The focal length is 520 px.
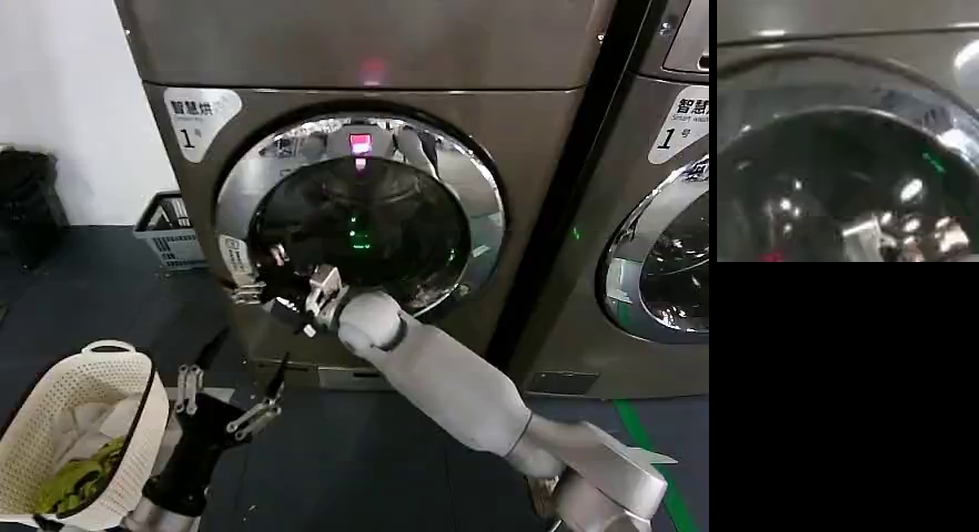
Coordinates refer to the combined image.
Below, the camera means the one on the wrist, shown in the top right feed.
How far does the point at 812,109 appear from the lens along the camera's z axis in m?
0.209

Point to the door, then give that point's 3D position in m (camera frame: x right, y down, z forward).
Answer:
[799, 179], at (-0.021, 0.021, 0.222)

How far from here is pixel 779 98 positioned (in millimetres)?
207

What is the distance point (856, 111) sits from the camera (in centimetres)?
21.6

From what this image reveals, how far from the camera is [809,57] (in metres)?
0.215

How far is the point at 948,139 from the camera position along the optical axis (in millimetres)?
227
